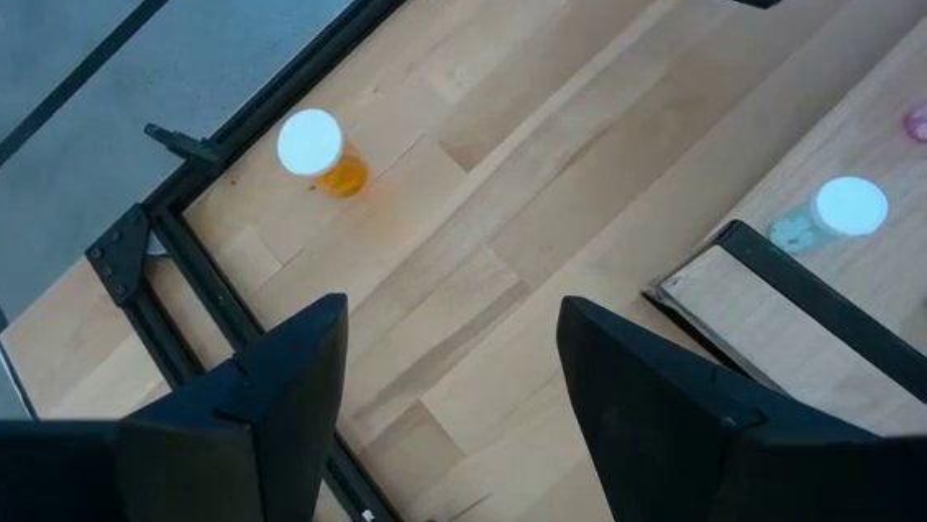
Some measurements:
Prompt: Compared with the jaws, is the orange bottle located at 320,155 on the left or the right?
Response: left

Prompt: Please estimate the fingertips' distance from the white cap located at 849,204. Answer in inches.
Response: 8.7 inches

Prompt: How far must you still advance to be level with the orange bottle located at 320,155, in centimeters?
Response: 24.4 centimeters

